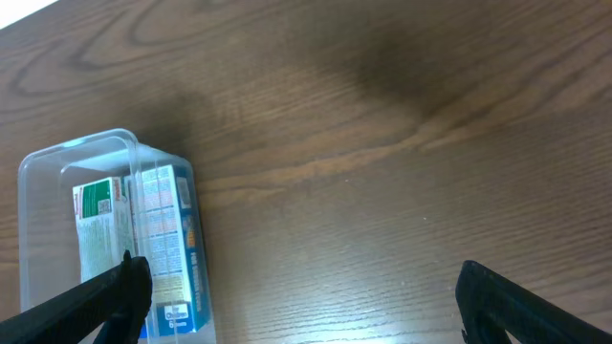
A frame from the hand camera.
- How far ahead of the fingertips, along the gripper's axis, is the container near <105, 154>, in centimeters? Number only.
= 20.4
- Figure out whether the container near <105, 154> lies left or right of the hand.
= left
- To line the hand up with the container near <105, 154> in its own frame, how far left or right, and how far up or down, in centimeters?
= left by 19.2 and down by 3.8
